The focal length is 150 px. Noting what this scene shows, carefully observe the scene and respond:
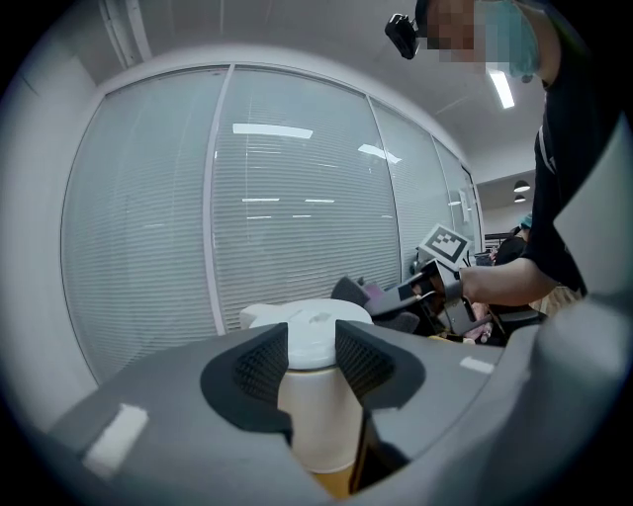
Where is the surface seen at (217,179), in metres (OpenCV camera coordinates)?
(-0.443, -0.323, 0.559)

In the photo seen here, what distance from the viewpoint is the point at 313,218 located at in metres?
0.721

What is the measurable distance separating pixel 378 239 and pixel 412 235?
0.369 m

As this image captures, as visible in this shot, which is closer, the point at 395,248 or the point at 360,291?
the point at 360,291

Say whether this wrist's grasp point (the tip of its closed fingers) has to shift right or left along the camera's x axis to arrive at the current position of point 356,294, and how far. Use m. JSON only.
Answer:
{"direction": "right", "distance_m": 0.060}

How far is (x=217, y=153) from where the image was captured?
0.551 metres

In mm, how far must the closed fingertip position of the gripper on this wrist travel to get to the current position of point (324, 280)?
635

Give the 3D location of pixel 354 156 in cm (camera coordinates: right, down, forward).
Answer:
(23.8, -58.9, 82.1)

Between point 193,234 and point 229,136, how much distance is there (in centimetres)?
50.7

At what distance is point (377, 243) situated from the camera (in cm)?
86.6

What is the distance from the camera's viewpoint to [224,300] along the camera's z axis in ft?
1.877

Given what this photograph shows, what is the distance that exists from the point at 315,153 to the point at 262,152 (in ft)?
0.912

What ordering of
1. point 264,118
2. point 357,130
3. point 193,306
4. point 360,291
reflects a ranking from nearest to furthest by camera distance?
point 360,291 → point 193,306 → point 264,118 → point 357,130

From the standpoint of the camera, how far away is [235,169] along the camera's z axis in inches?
23.18

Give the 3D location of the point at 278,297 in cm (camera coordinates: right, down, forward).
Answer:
(-17.3, 21.6, 65.8)

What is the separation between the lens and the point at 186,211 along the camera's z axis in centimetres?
50.4

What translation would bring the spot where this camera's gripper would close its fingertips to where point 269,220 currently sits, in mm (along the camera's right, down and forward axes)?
(-218, -190, 537)

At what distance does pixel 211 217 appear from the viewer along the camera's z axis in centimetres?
54.5

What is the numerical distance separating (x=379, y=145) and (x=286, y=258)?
102.9cm

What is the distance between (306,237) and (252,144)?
1.772 ft

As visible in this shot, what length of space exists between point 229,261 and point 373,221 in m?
0.795

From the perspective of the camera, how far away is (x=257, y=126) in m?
0.615

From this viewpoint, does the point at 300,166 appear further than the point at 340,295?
Yes

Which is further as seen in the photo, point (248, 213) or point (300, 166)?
point (300, 166)

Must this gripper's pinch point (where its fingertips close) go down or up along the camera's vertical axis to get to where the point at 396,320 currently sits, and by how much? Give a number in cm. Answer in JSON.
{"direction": "down", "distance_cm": 5.1}

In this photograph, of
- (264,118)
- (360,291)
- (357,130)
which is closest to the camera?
(360,291)

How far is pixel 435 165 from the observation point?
4.119ft
